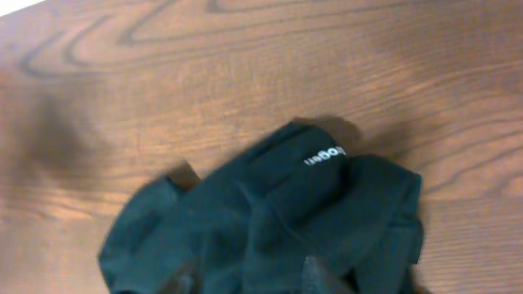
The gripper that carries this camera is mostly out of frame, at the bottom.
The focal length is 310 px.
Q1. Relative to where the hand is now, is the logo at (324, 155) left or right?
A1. right

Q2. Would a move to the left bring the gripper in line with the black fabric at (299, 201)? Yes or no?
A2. no

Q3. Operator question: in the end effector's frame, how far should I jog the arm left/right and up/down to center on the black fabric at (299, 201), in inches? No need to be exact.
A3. right by 2 in; down by 3 in

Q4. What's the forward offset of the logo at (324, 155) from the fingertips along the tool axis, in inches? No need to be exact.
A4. 8 in

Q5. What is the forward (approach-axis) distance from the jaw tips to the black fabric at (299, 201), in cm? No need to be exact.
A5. 17 cm

